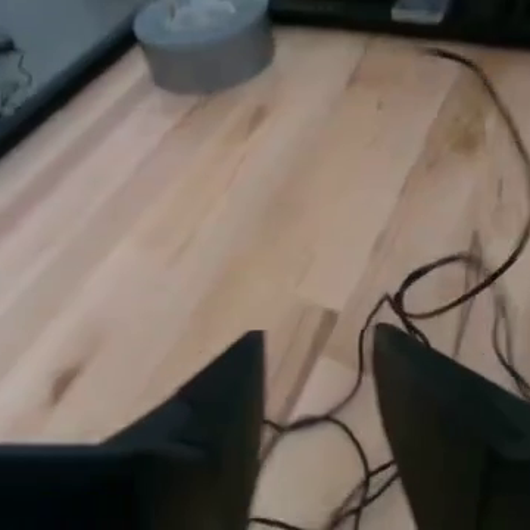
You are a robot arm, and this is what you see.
**I'm trying to aim at the grey tape roll near (200,34) — tell me the sideways and up/down shift.**
Left 8.1 cm; up 11.0 cm

**Estimate how much forward motion is left before the fingertips come level with the grey tape roll near (200,34).**
38.9 cm

